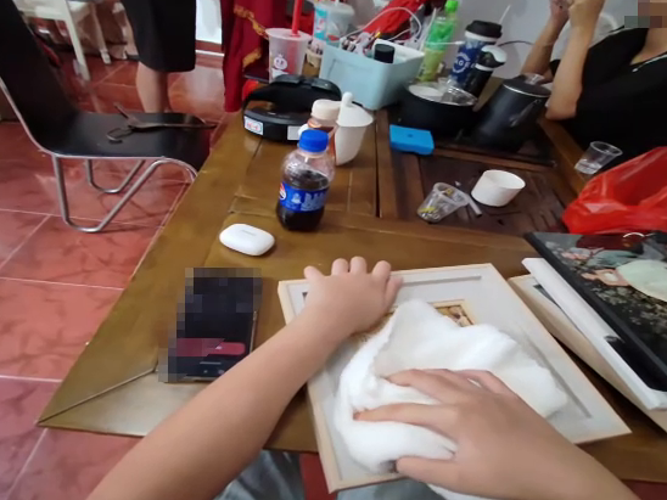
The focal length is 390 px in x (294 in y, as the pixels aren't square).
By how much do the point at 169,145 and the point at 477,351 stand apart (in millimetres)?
1427

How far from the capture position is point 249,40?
66.35 inches

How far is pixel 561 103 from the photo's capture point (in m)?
1.100

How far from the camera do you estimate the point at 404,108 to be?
969 mm

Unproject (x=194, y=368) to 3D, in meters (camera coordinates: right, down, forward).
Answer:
(-0.125, 0.140, 0.326)

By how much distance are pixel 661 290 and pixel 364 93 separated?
77.0cm

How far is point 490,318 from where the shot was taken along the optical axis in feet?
1.345

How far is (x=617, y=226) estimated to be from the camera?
724 millimetres

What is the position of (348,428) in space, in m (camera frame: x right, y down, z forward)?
(0.012, 0.176, 0.266)

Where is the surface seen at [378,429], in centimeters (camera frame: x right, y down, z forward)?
(3.2, 16.8, 25.3)

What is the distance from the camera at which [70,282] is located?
1.260 m

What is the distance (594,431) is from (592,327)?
15.3 cm

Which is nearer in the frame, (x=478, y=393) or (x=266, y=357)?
(x=478, y=393)

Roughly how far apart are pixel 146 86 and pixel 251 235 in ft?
5.473

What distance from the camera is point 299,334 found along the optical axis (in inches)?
12.11

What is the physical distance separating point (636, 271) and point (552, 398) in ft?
0.934

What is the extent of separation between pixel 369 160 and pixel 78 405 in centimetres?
65.7

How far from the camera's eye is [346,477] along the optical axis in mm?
252

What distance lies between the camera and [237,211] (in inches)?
21.95
